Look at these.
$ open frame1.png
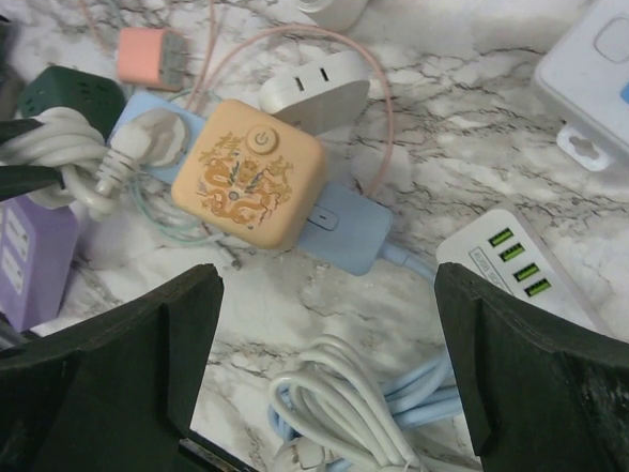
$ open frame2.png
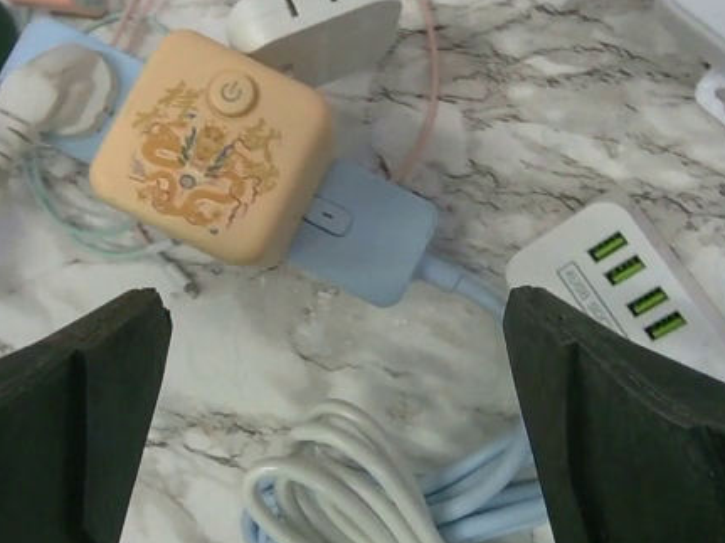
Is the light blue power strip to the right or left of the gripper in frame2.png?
left
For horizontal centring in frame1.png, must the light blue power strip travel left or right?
right
